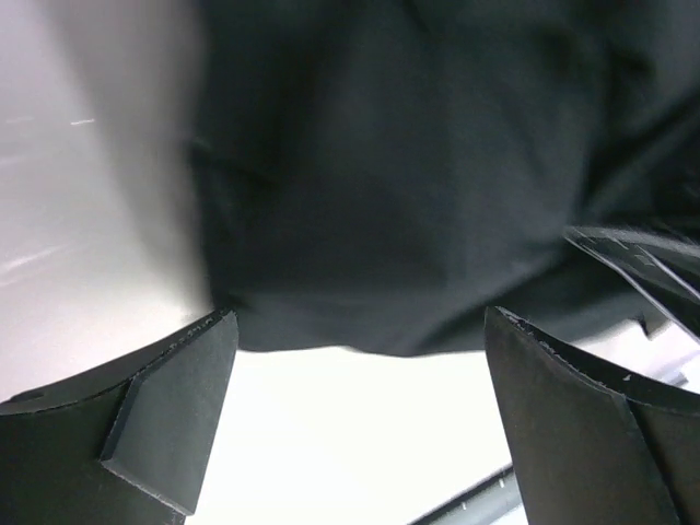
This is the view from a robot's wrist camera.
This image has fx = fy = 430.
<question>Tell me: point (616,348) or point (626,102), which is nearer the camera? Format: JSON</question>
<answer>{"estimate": "point (626,102)"}</answer>
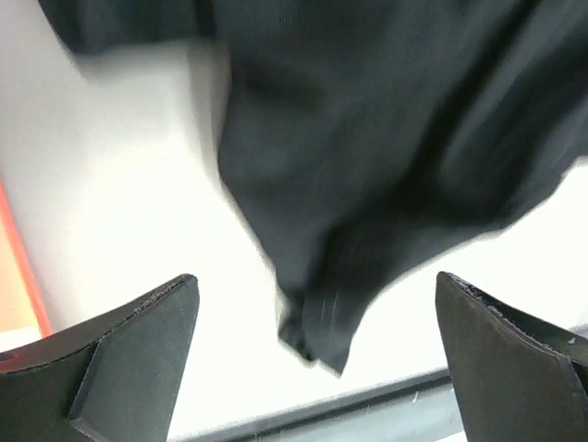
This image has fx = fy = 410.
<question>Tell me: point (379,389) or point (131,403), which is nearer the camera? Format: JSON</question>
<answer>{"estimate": "point (131,403)"}</answer>
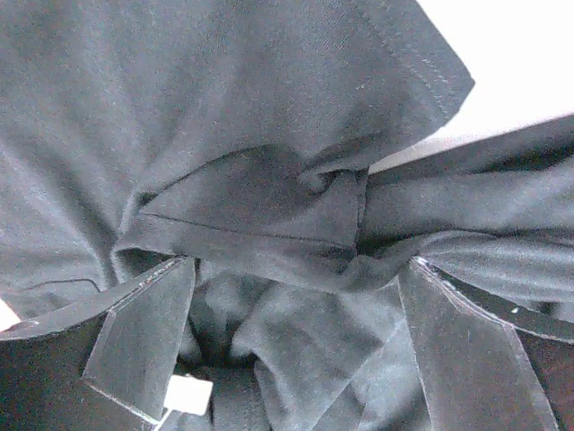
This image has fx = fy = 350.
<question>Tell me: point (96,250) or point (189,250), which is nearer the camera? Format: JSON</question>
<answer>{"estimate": "point (189,250)"}</answer>
